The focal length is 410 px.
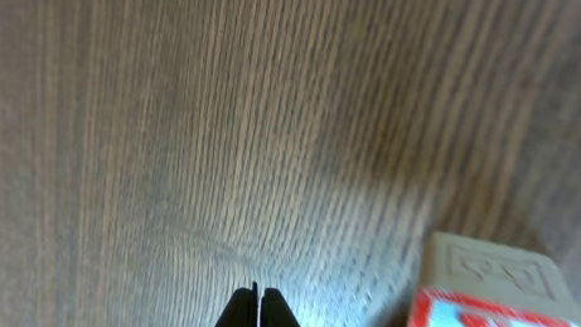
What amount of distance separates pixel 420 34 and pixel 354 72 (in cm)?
1.9

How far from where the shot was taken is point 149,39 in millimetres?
133

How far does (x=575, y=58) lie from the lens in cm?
9.6

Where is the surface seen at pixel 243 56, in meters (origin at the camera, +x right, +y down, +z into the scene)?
(-0.014, -0.033, 0.123)

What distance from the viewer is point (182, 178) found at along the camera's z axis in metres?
0.143

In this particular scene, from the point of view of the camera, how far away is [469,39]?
10.2 cm

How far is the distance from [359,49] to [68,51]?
4.31 inches

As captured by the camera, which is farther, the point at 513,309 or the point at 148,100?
the point at 148,100

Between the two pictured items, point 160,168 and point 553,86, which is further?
point 160,168

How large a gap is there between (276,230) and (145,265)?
0.203 feet

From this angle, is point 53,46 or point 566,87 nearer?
point 566,87

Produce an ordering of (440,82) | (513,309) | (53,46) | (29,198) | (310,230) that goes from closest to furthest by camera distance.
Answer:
(513,309), (440,82), (310,230), (53,46), (29,198)

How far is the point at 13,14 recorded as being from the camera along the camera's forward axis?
0.154m

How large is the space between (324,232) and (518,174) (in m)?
0.055

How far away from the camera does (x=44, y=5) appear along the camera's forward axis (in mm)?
147

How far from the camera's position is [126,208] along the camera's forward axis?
156mm

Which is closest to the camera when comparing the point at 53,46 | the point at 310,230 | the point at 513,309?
the point at 513,309

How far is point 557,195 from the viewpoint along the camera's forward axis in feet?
0.340

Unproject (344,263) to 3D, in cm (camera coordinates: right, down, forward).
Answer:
(1.6, 3.1, 12.8)

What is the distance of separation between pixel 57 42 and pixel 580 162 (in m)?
0.171

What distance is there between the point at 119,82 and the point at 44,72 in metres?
0.039

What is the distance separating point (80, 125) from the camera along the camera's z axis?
154 millimetres

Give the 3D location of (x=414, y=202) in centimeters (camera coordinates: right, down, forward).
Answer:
(3.4, 1.1, 11.6)
